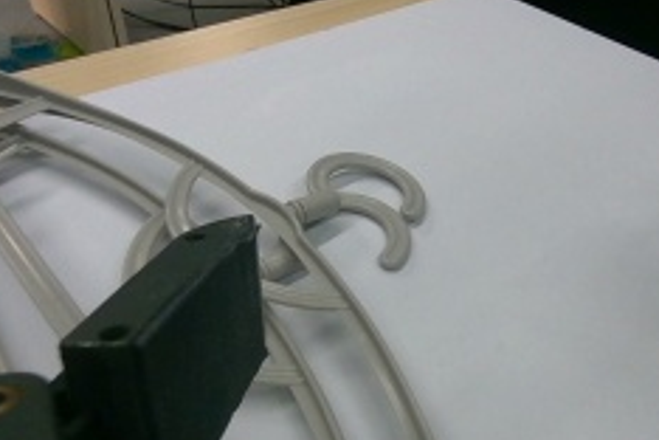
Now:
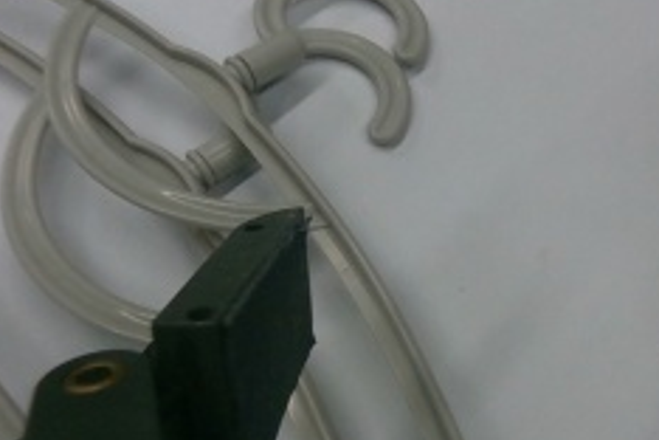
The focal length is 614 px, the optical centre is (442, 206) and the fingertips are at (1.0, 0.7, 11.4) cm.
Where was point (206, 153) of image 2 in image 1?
[268, 260]
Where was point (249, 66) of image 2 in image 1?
[303, 207]
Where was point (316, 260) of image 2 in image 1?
[341, 335]
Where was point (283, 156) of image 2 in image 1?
[324, 263]
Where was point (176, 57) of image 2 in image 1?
[253, 198]
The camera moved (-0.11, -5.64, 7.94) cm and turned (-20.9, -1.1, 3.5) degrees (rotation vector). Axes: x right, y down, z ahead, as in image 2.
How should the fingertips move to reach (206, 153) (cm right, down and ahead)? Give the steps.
In image 1: (268, 260)
Lens distortion: small
Corrected for the turn = (268, 260) rotated by (20.9, 1.1, -3.5) degrees = (272, 43)
Parallax in y = 43 − 153 = -110 px
Pixels from centre = 43 − 206 = -163 px
Depth = (focal length × move down − pixels from centre × move ahead) ÷ parallax = (614 × (-5.64) − (-163) × 7.94) ÷ (-110) = (-3462.96 − (-1294.22)) ÷ (-110) = -2168.74 ÷ (-110) = 19.7 cm
Right of the camera = (x − centre x) × depth ÷ focal length = (206 − 442) × 19.7 ÷ 614 = -7.6 cm
Down from the camera = (y − centre y) × depth ÷ focal length = (153 − 206) × 19.7 ÷ 614 = -1.7 cm
Offset = (right, down, depth) − fingertips = (-7.6, -1.7, 19.7) − (1.0, 0.7, 11.4) = (-8.6, -2.4, 8.3) cm
Between the fingers? no
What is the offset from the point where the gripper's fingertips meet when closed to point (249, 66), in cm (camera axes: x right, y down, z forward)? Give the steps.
In image 1: (303, 207)
Lens distortion: small
Corrected for the turn = (303, 207) rotated by (20.9, 1.1, -3.5) degrees = (300, -18)
Parallax in y = -18 − 66 = -84 px
Pixels from centre = -18 − 206 = -224 px
Depth = (focal length × move down − pixels from centre × move ahead) ÷ parallax = (614 × (-5.64) − (-224) × 7.94) ÷ (-84) = (-3462.96 − (-1778.56)) ÷ (-84) = -1684.4 ÷ (-84) = 20.1 cm
Right of the camera = (x − centre x) × depth ÷ focal length = (249 − 442) × 20.1 ÷ 614 = -6.3 cm
Down from the camera = (y − centre y) × depth ÷ focal length = (66 − 206) × 20.1 ÷ 614 = -4.6 cm
Offset = (right, down, depth) − fingertips = (-6.3, -4.6, 20.1) − (1.0, 0.7, 11.4) = (-7.3, -5.3, 8.7) cm
Between the fingers? no
